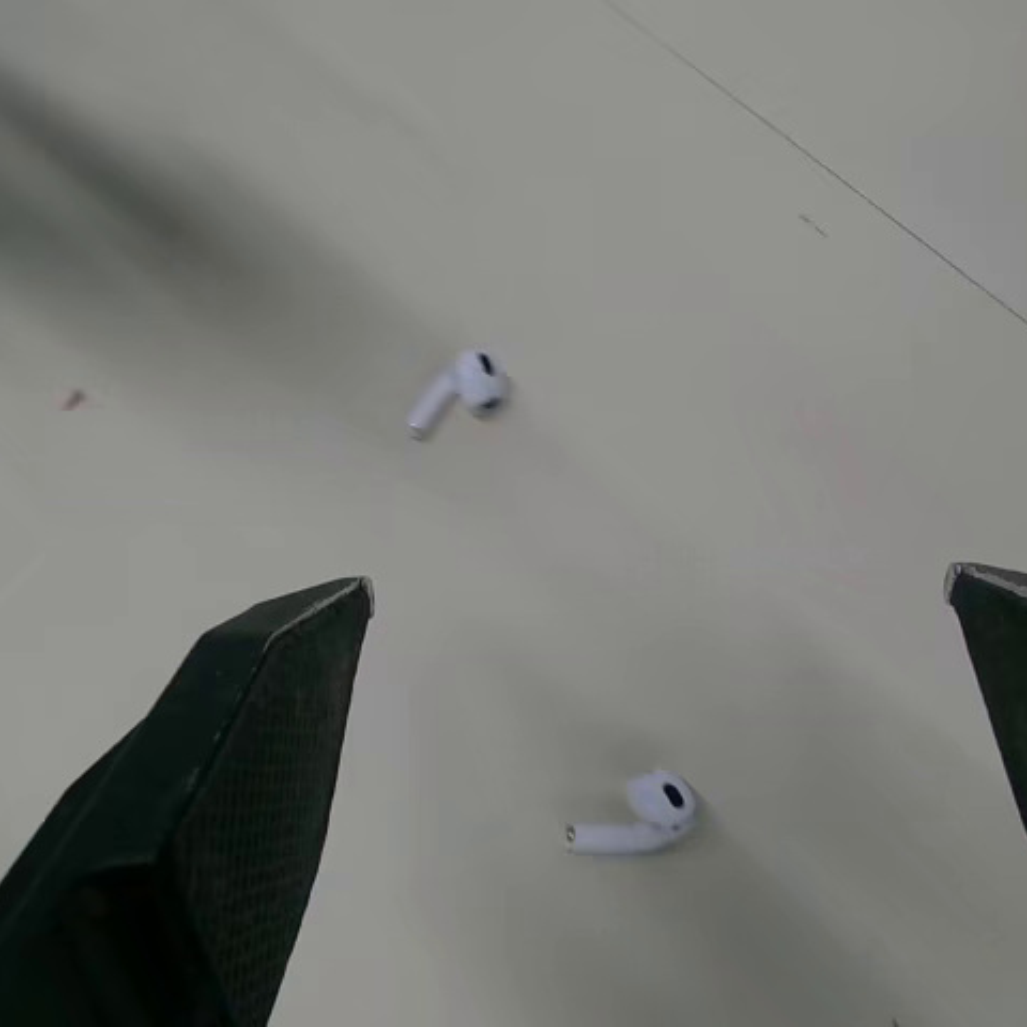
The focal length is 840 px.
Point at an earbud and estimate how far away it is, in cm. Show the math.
Location: (662, 796)
Edges: (590, 853), (688, 788)
Size in the image = √((688 - 590)² + (853 - 788)²) = 118 px
True size ≈ 2.7 cm
Depth = focal length · true size / size in the image = 840 · 2.7 / 118 = 19.2 cm
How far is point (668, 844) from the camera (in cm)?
18.9
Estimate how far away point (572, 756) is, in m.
0.19
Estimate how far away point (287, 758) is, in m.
0.07
